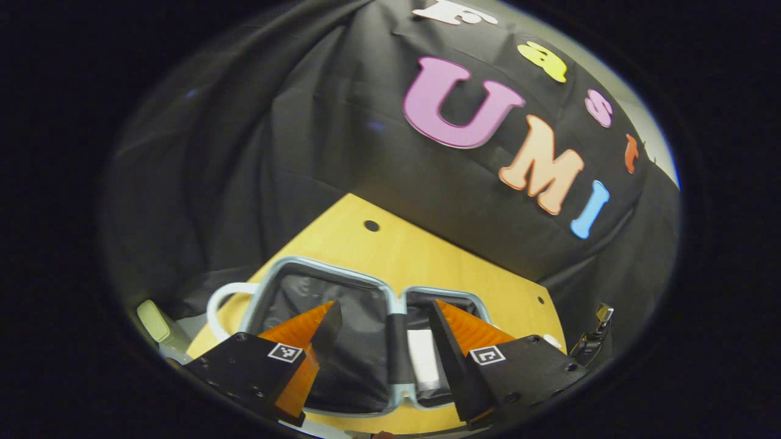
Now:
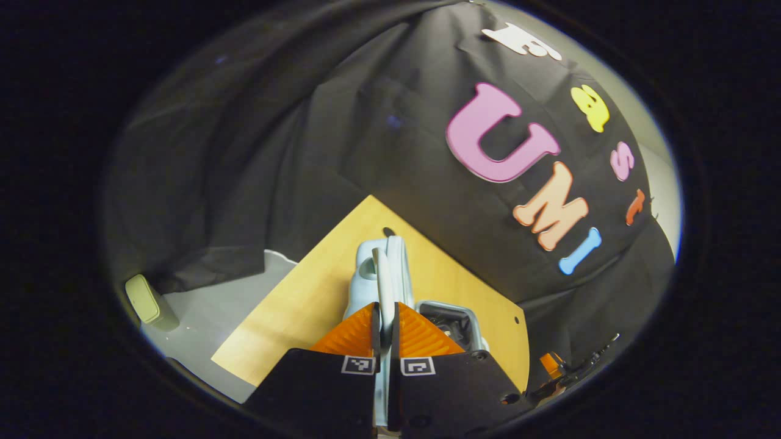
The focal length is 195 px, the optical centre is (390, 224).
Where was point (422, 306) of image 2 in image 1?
[410, 294]
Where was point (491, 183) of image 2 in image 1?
[465, 150]
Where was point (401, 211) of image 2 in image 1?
[385, 204]
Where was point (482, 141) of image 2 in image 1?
[442, 110]
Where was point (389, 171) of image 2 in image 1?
[360, 164]
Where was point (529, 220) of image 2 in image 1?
[520, 182]
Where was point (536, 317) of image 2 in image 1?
[563, 294]
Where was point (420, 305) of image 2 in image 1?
[406, 292]
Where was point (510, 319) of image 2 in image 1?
[532, 300]
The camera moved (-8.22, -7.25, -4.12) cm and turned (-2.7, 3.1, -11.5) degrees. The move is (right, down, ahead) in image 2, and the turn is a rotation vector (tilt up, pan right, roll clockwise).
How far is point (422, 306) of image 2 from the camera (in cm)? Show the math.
Same point in image 1: (410, 294)
Lens distortion: too large to triangulate
Estimated depth ≈ 40.5 cm
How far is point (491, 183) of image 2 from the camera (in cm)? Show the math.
Same point in image 1: (465, 150)
Lens distortion: too large to triangulate
Estimated depth ≈ 56.3 cm
